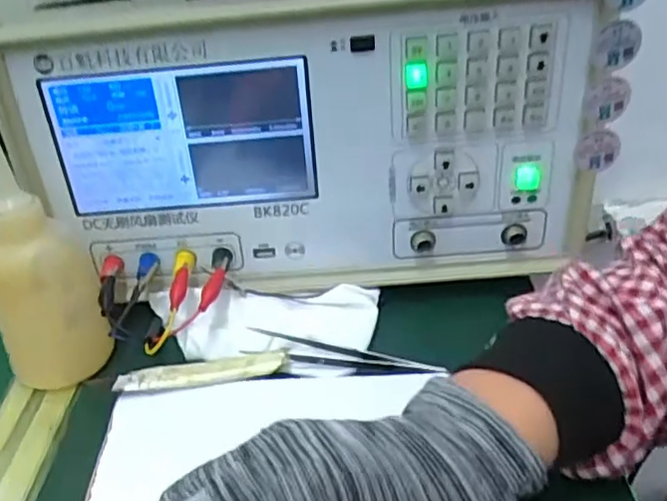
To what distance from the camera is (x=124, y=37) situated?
1.164 feet

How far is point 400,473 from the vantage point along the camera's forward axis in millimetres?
216

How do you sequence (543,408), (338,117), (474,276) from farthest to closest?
1. (474,276)
2. (338,117)
3. (543,408)

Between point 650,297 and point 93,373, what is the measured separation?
0.308m

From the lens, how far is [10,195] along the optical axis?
344 millimetres

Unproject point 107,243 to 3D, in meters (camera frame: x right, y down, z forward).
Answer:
(-0.151, -0.005, 0.421)

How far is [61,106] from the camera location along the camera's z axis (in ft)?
1.222

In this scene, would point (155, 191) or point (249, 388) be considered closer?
point (249, 388)

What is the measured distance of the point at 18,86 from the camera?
36.3 centimetres

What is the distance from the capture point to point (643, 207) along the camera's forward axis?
2.044ft

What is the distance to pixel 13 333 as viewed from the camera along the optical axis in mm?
369

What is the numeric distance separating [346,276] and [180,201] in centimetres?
12.1

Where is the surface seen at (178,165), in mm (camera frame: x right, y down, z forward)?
(-97, -53, 397)

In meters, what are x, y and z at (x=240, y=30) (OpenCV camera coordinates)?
(-0.051, -0.121, 0.352)

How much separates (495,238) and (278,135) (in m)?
0.157

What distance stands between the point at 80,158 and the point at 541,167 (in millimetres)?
285

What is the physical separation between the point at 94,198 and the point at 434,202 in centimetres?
21.7

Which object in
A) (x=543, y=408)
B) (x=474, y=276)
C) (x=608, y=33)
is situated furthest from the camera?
(x=474, y=276)

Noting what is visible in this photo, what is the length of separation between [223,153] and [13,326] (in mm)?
163

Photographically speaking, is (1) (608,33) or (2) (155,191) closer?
(1) (608,33)

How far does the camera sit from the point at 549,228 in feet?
1.396

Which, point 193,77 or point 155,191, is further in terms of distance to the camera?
point 155,191

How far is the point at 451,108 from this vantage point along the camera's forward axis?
37.7 centimetres
